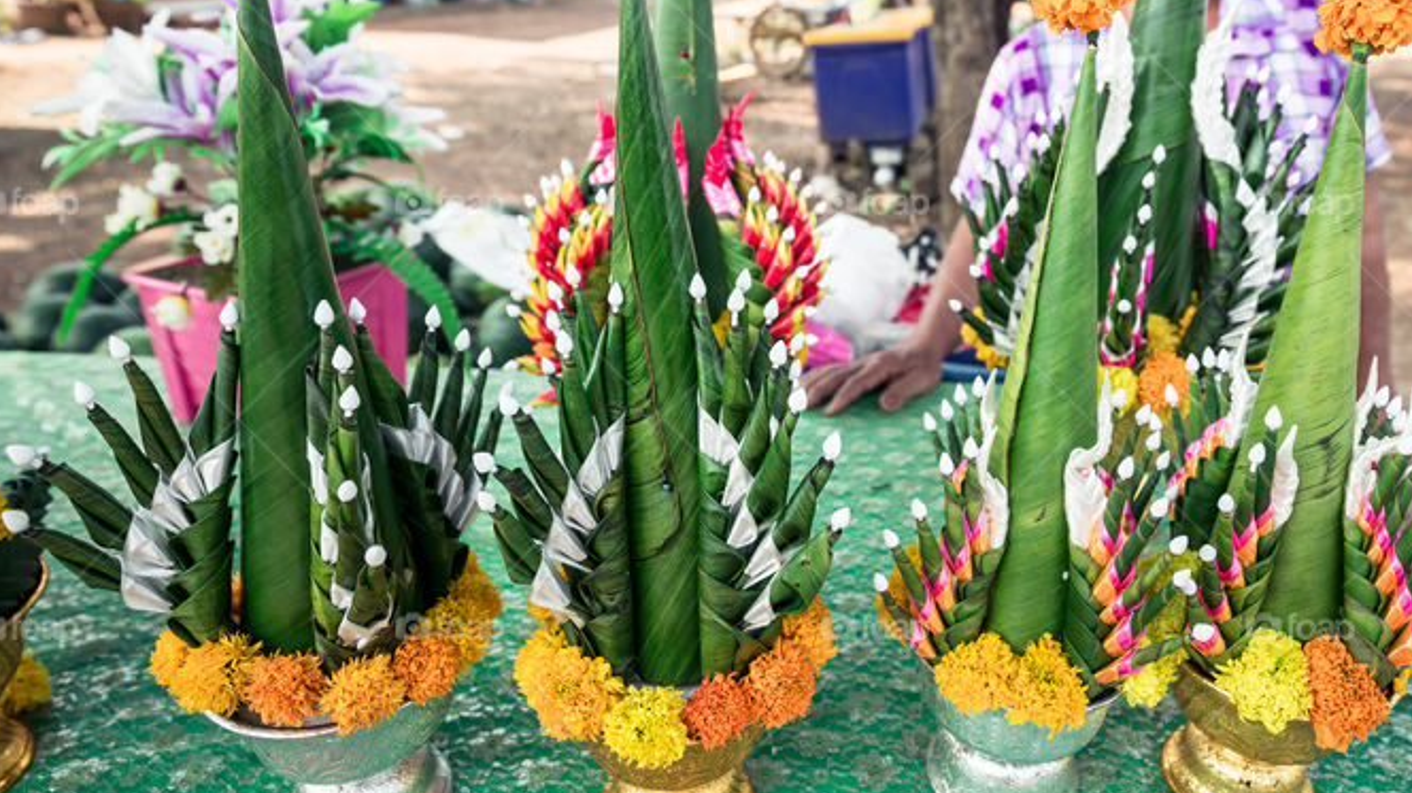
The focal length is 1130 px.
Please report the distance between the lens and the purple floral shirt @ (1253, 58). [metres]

In this image, the depth of the purple floral shirt @ (1253, 58) is roughly 1.130 metres.

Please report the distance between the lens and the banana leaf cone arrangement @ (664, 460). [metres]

In this image, the depth of the banana leaf cone arrangement @ (664, 460) is roughly 0.631 metres.

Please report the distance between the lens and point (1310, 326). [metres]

In this image, the depth of point (1310, 326) is roughly 0.645 metres.

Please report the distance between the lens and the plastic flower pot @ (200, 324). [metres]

In this image, the depth of the plastic flower pot @ (200, 324) is roughly 1.003 metres.

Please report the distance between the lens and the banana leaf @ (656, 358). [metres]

In this image, the depth of the banana leaf @ (656, 358) is roughly 0.634 metres.

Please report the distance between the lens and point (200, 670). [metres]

In this image, the depth of point (200, 670) is roughly 0.619 metres.

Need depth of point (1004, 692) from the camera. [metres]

The range from the camera to point (1004, 692) is 0.640 metres.

